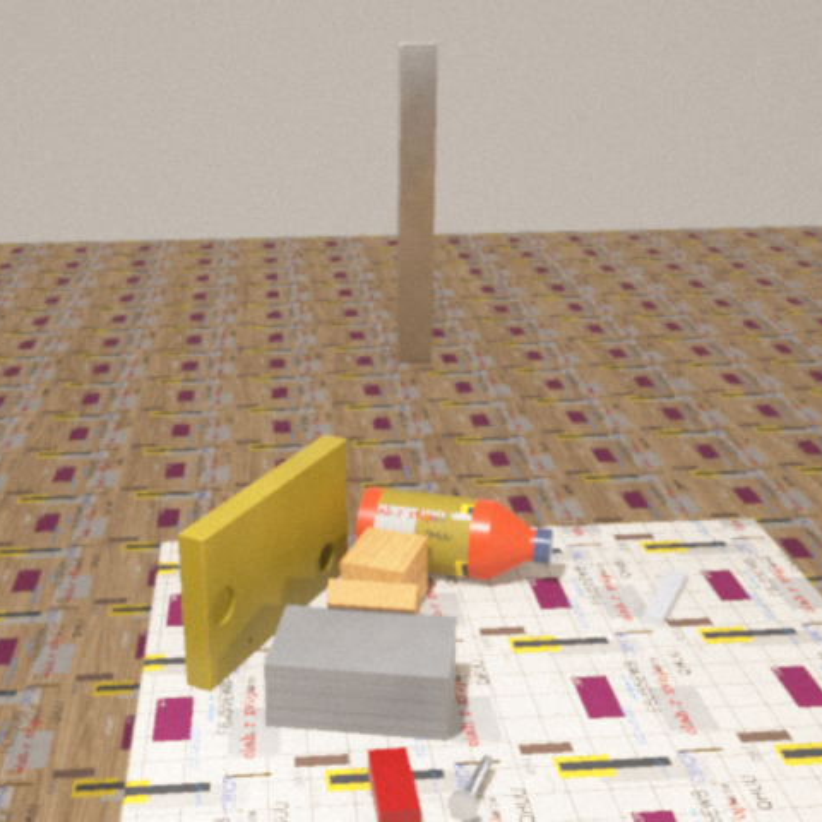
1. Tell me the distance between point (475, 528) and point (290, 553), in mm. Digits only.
158
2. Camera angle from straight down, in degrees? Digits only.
69
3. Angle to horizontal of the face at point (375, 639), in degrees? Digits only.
0
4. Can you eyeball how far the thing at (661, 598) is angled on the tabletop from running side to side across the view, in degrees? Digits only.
65
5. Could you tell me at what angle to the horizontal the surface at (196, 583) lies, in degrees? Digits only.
90
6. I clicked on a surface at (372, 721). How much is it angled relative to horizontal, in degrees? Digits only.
90
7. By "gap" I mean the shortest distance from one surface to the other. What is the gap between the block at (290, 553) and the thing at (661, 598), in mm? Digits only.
251
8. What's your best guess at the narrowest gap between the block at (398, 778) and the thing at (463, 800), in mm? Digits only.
18
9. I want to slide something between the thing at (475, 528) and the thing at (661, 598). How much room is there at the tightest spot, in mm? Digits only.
87
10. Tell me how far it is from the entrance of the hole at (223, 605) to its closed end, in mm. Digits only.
4
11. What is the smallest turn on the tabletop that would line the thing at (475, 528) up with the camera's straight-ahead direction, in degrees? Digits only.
77
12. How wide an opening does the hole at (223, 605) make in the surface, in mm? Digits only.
29
